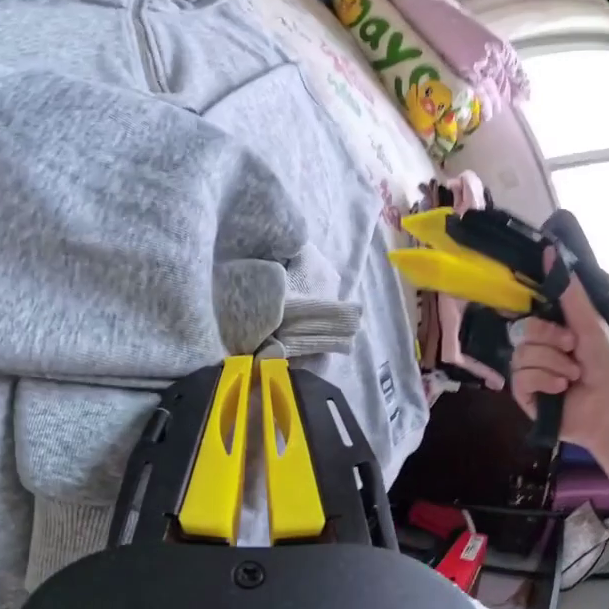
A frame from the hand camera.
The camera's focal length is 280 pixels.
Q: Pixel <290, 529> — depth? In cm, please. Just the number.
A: 5.3
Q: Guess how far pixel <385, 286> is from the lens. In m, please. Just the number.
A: 0.397
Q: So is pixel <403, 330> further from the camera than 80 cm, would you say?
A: Nope
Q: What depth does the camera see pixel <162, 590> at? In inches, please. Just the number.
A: 1.2
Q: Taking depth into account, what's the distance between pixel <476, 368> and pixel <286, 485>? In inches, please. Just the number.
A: 22.8
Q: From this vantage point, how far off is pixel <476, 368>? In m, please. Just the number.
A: 0.514
